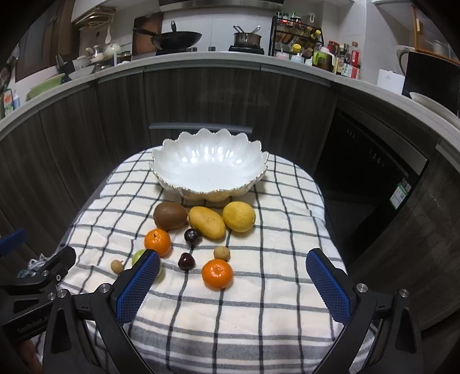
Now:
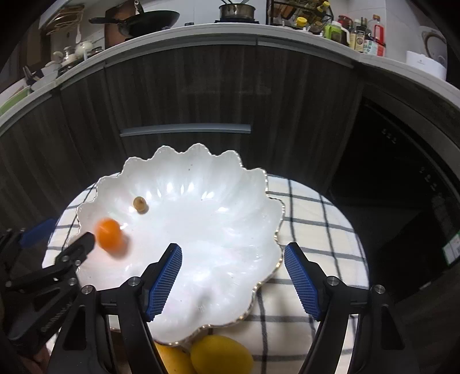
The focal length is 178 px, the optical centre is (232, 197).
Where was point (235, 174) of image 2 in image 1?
[244, 145]
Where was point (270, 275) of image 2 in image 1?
[261, 174]
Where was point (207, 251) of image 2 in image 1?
[228, 179]
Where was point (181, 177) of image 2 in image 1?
[212, 147]
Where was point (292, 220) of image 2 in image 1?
[275, 172]
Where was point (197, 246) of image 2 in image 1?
[223, 177]
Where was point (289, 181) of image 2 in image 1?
[275, 156]
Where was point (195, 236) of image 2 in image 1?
[222, 173]
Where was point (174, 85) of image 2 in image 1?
[198, 93]
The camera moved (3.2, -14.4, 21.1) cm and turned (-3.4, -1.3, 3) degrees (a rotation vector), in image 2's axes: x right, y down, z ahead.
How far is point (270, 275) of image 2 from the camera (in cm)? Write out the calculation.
Same point in image 1: (261, 174)
Lens distortion: too large to triangulate
Depth ≈ 14.6 cm
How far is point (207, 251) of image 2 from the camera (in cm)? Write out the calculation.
Same point in image 1: (228, 179)
Lens distortion: small
With the camera's turn undone = (228, 179) rotated by (3.4, 1.3, -3) degrees = (231, 168)
Disparity in y = 168 - 251 = -83 px
Pixels from centre = 168 - 197 = -29 px
Depth = (focal length × move down - pixels from centre × move ahead) / disparity = (178 × (-14.4) - (-29) × 21.1) / (-83) = (-2563.2 - (-611.9)) / (-83) = -1951.3 / (-83) = 23.5 cm
